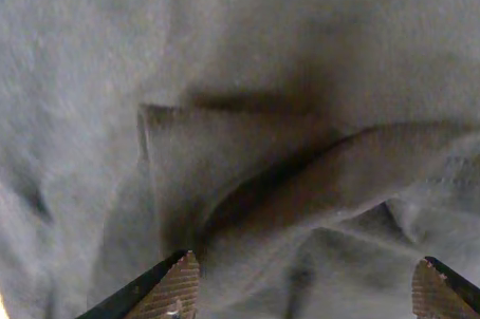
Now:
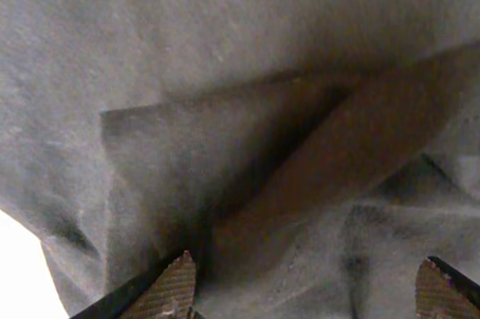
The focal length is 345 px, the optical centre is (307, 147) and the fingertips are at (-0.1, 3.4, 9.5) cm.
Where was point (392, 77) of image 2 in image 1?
[385, 136]
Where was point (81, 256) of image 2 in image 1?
[35, 219]
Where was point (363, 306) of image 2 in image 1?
[299, 313]
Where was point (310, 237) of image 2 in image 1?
[284, 247]
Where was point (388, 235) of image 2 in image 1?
[334, 257]
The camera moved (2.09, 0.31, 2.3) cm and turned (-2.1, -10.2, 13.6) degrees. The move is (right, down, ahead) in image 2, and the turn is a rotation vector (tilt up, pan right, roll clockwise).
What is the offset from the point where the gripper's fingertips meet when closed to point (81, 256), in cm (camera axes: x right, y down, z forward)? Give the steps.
In image 1: (35, 219)
Lens distortion: small
With the camera's turn undone = (35, 219) rotated by (2.1, 10.2, -13.6) degrees = (144, 247)
Shift in x = 144 - 81 = 63 px
Pixels from centre = 144 - 307 = -163 px
Depth = (focal length · move right - pixels from centre · move ahead) / shift = (345 · 2.09 - (-163) · 2.3) / 63 = (721.05 - (-374.9)) / 63 = 1095.95 / 63 = 17.4 cm
Right of the camera ≈ -11.5 cm
Down from the camera ≈ 5.6 cm
From the fingertips = (right, down, depth) - fingertips = (-11.5, 5.6, 17.4) - (-0.1, 3.4, 9.5) = (-11.4, 2.2, 7.9) cm
Between the fingers? no
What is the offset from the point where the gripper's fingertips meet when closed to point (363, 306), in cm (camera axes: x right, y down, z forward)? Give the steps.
In image 1: (299, 313)
Lens distortion: small
With the camera's turn undone = (299, 313) rotated by (2.1, 10.2, -13.6) degrees = (398, 291)
Shift in x = 398 - 363 = 35 px
Pixels from centre = 398 - 307 = 91 px
Depth = (focal length · move right - pixels from centre · move ahead) / shift = (345 · 2.09 - 91 · 2.3) / 35 = (721.05 - 209.3) / 35 = 511.75 / 35 = 14.6 cm
Right of the camera = (x - centre x) · depth / focal length = (363 - 307) · 14.6 / 345 = 2.4 cm
Down from the camera = (y - centre y) · depth / focal length = (306 - 147) · 14.6 / 345 = 6.7 cm
From the fingertips = (right, down, depth) - fingertips = (2.4, 6.7, 14.6) - (-0.1, 3.4, 9.5) = (2.5, 3.3, 5.1) cm
Between the fingers? no
